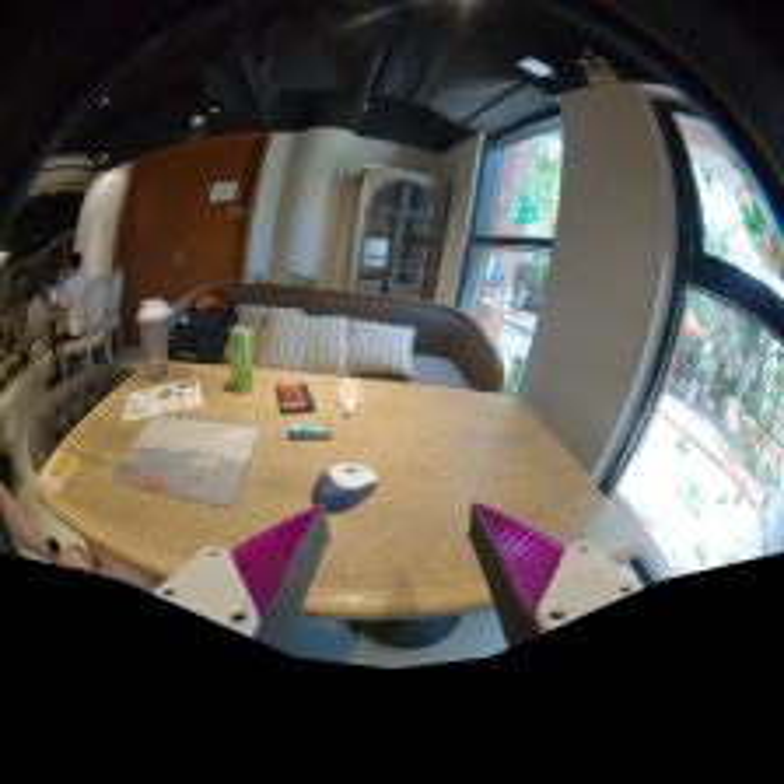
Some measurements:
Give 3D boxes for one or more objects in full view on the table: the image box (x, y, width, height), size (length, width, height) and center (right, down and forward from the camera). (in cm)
blue and white computer mouse: [312, 462, 66, 49], [9.5, 6.5, 3.5], [-7.1, 14.3, 44.3] cm

